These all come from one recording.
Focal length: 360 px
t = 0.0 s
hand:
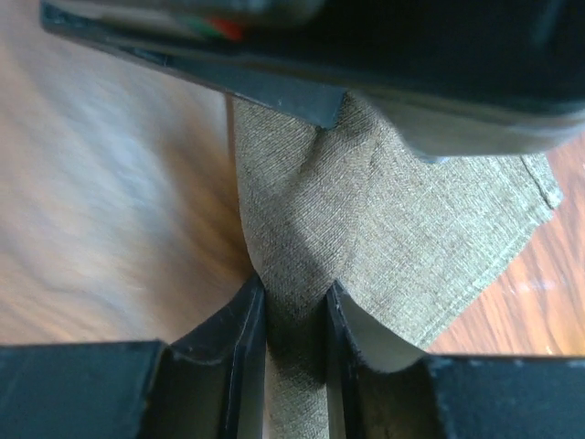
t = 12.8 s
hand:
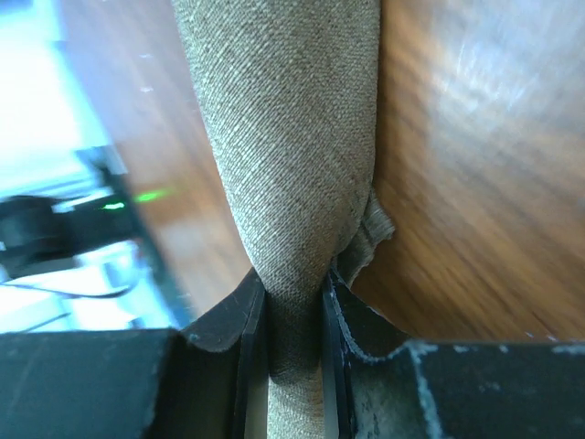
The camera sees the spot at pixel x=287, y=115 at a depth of 10.0 cm.
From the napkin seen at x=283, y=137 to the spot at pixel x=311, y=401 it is 9.5 cm.
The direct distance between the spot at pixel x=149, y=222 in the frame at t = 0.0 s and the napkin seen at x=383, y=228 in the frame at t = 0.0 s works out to 9.7 cm.
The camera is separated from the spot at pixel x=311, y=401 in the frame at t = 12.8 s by 13.2 cm.
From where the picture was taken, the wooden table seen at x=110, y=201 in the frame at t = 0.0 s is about 13.0 cm away.
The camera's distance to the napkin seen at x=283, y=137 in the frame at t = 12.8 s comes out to 10.2 cm.
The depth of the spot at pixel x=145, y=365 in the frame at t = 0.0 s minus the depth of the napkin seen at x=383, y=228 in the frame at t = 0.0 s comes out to -12.2 cm.
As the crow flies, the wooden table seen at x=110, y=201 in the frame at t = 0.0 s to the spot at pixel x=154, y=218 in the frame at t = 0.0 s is 1.6 cm.
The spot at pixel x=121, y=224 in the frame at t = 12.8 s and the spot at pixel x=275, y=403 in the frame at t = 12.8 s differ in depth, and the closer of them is the spot at pixel x=275, y=403 in the frame at t = 12.8 s.
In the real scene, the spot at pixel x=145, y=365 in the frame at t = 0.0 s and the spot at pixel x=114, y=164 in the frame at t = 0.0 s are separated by 10.7 cm, point to point.
